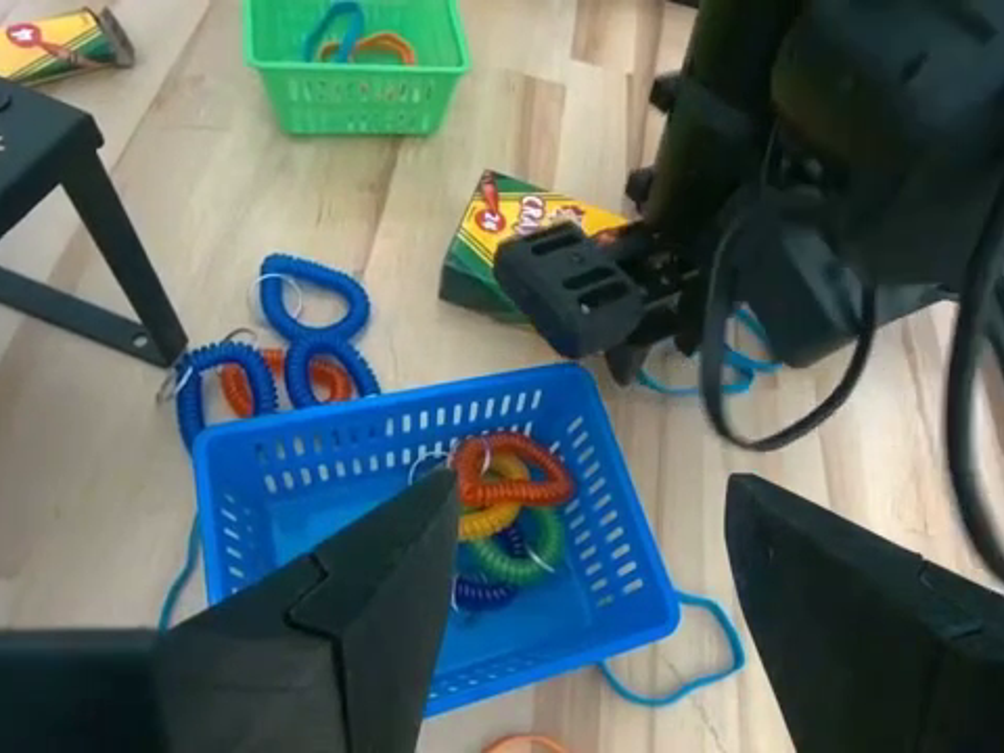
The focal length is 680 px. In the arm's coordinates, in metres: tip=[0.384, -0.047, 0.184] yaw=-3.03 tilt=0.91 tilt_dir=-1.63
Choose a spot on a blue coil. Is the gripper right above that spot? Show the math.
Blue coil: pixel (281, 264)
Spot straight below the gripper: (470, 663)
Error right in the picture ≈ -0.103 m
Error up in the picture ≈ 0.178 m
Picture right, in the arm's axes = (cos(yaw), sin(yaw)) = (cos(-3.03), sin(-3.03)) = (-0.994, -0.111)
Picture up, in the arm's axes = (-sin(yaw), cos(yaw)) = (0.111, -0.994)
Move = error right × picture right + error up × picture up = -0.103 × (-0.994, -0.111) + 0.178 × (0.111, -0.994) = (0.122, -0.165) m
Target = tip + move = (0.384, -0.047) + (0.122, -0.165) = (0.506, -0.212) m
Distance to move = √(0.122² + (-0.165)²) = 0.205 m
Lined up (within 0.02 m)? 0.205 ≥ 0.02, so no
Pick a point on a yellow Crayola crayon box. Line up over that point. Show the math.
Yellow Crayola crayon box: pixel (513, 208)
Spot straight below the gripper: (470, 663)
Error right in the picture ≈ 0.008 m
Error up in the picture ≈ 0.221 m
Picture right, in the arm's axes = (cos(yaw), sin(yaw)) = (cos(-3.03), sin(-3.03)) = (-0.994, -0.111)
Picture up, in the arm's axes = (-sin(yaw), cos(yaw)) = (0.111, -0.994)
Move = error right × picture right + error up × picture up = 0.008 × (-0.994, -0.111) + 0.221 × (0.111, -0.994) = (0.017, -0.221) m
Target = tip + move = (0.384, -0.047) + (0.017, -0.221) = (0.401, -0.268) m
Distance to move = √(0.017² + (-0.221)²) = 0.222 m
Lined up already (within 0.02 m)? 0.222 ≥ 0.02, so no
